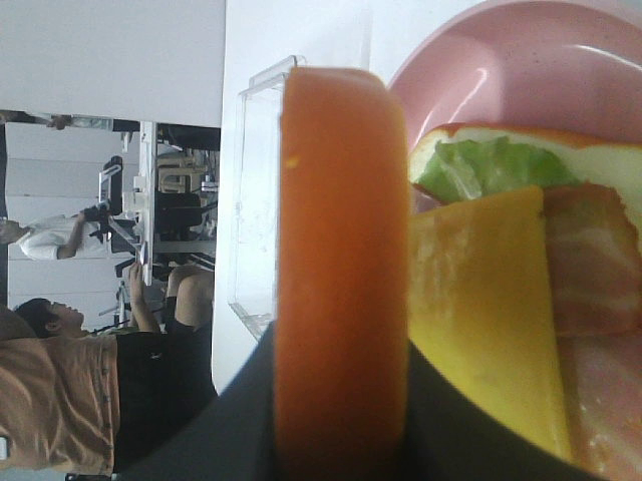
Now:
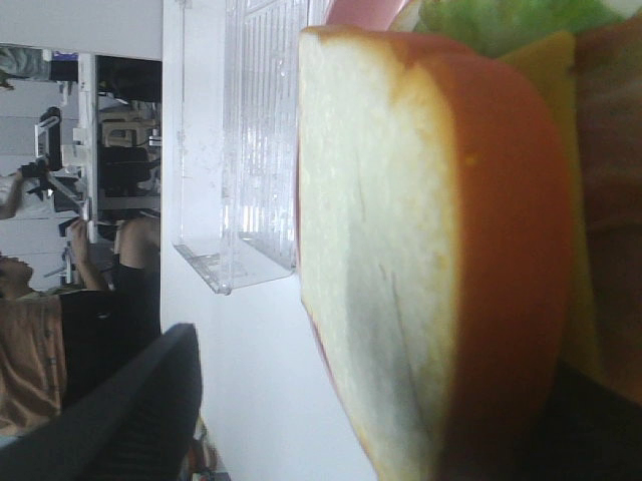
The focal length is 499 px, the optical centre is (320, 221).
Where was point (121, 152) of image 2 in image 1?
[176, 198]
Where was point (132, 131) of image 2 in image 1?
[186, 177]
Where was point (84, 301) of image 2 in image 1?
[138, 341]
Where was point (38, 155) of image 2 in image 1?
[101, 201]
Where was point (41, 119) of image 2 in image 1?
[105, 167]
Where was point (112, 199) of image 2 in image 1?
[166, 243]
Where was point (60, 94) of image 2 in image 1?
[121, 142]
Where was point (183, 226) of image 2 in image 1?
[237, 287]
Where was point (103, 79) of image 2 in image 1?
[161, 129]
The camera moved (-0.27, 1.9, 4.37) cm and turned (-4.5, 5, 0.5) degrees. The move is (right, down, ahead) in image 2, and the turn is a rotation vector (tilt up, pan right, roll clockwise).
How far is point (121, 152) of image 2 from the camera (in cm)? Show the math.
Same point in image 1: (176, 198)
Lens distortion: small
Without the rotation = (176, 198) rotated by (4.5, -5, -0.5) degrees = (126, 159)
Shift in y = 159 - 152 = 7 px, too small to triangulate
Depth ≈ 240.0 cm
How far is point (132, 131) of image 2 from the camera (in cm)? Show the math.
Same point in image 1: (186, 177)
Lens distortion: small
Without the rotation = (186, 177) rotated by (4.5, -5, -0.5) degrees = (136, 137)
Shift in y = 137 - 131 = 6 px, too small to triangulate
Depth ≈ 327.4 cm
